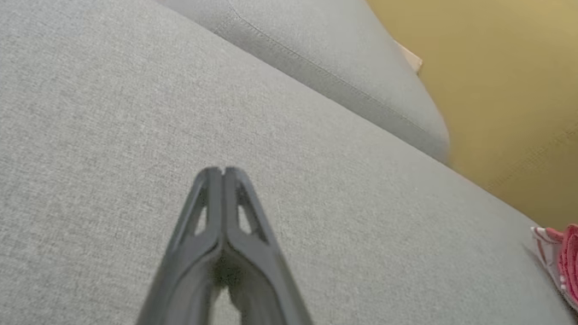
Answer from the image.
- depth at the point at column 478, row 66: 98 cm
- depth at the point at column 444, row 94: 102 cm
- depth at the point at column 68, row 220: 17 cm
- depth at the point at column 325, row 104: 47 cm
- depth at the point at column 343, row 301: 25 cm
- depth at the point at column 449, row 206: 46 cm
